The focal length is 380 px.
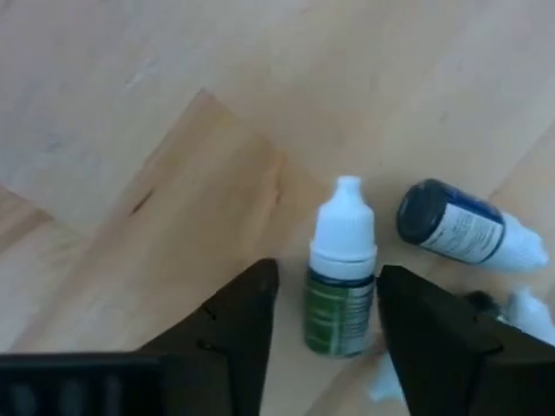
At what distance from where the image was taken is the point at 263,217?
10.2 cm

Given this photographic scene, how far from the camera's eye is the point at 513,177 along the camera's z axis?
109 millimetres

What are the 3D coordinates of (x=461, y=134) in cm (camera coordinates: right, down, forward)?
(5.2, -2.1, 10.3)

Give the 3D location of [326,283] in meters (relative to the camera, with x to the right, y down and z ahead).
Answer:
(0.012, 0.019, 0.092)

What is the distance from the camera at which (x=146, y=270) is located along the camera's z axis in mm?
101

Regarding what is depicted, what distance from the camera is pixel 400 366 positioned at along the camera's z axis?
0.282ft

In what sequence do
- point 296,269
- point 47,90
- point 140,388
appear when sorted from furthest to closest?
1. point 296,269
2. point 47,90
3. point 140,388

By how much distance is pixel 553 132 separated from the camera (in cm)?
10.7

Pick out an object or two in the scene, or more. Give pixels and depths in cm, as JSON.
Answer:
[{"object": "white cap", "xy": [345, 235], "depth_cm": 9.0}]

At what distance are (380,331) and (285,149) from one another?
2.47 inches

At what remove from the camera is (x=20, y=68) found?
84 millimetres

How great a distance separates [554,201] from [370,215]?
0.067m

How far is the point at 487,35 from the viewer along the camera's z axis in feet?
0.317

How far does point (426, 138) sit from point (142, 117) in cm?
7.4

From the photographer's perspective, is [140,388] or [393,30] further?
[393,30]

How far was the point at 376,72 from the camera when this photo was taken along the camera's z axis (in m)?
0.095

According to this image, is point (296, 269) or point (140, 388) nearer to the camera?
point (140, 388)
